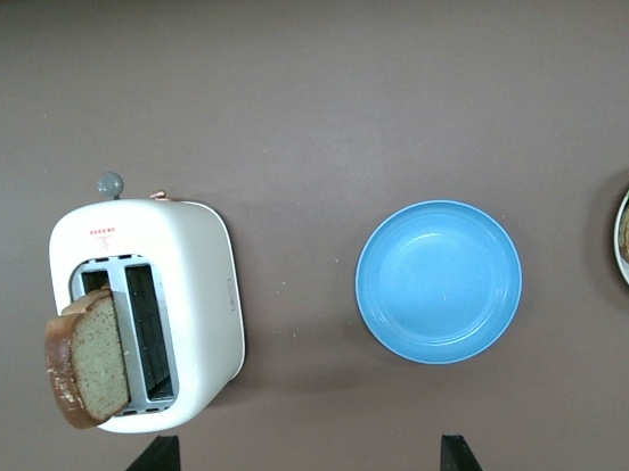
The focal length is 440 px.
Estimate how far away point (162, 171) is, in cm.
54.7
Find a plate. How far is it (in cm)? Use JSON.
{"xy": [439, 270], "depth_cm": 54.5}
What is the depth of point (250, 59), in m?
0.53
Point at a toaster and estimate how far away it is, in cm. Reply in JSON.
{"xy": [160, 249], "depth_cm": 39.8}
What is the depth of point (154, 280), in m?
0.40
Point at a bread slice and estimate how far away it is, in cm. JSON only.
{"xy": [83, 355], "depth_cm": 35.5}
